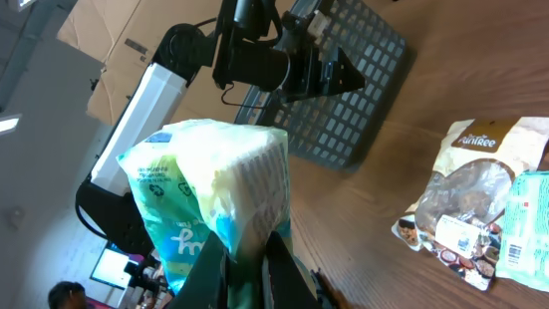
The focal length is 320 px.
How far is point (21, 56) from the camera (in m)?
2.868
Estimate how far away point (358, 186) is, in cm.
71.4
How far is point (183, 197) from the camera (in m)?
0.098
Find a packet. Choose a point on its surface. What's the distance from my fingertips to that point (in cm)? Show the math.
Where the fingertips would meet: pixel (254, 246), depth ≈ 9.5 cm
Packet: pixel (491, 150), depth ≈ 43.1 cm
Forward = object depth − fingertip depth = 43.1 − 9.5 = 33.6 cm
Right of the fingertips ≈ 31.9 cm
Down from the fingertips ≈ -0.5 cm
Straight-line distance = √(forward² + right² + down²) = √(33.6² + 31.9² + (-0.5)²) = 46.3 cm
